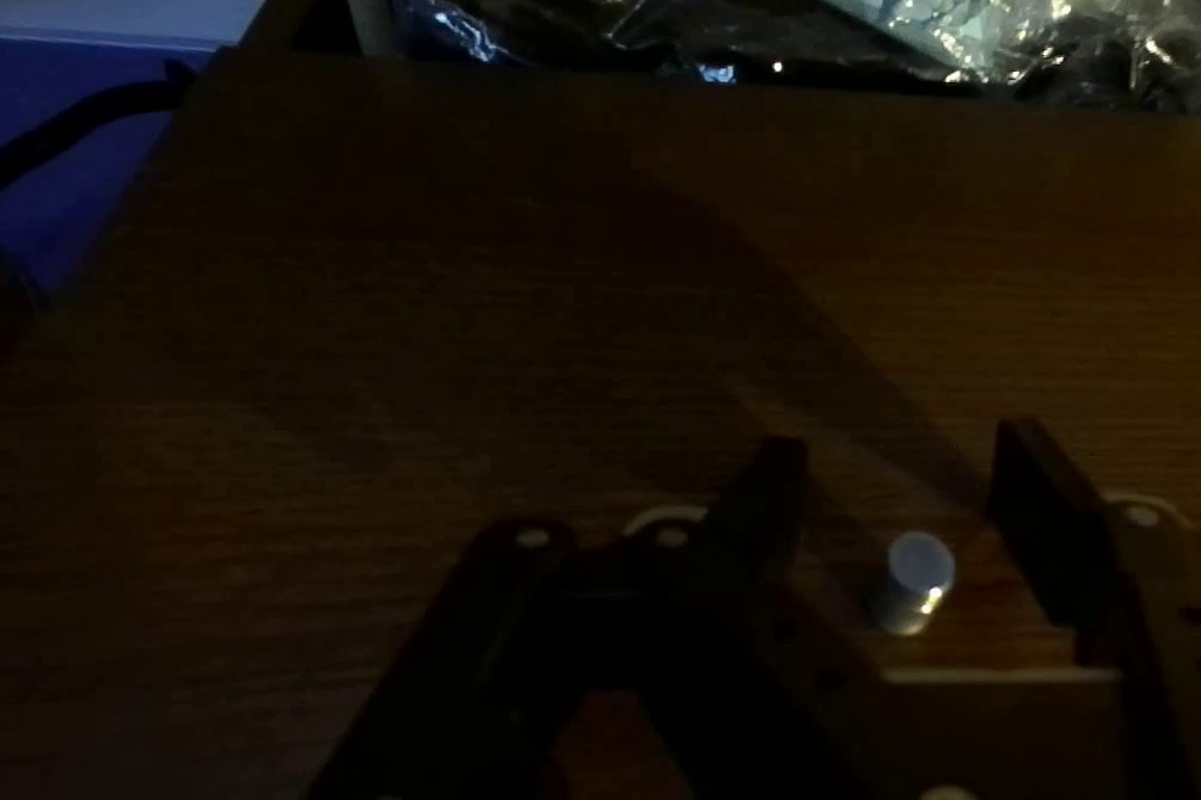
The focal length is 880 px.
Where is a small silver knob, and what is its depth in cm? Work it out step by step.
Position in the image: (917, 568)
Edge pixels: (885, 574), (945, 597)
Span in pixels = sqrt((945 - 885)**2 + (597 - 574)**2) = 64 px
True span ~ 1.1 cm
Distance = focal length * true span / span in pixels = 880 * 1.1 / 64 = 15.1 cm
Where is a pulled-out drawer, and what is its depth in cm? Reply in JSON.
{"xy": [791, 227], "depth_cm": 22.2}
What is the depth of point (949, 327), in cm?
20.5
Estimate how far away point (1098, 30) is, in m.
0.286
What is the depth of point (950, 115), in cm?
26.1
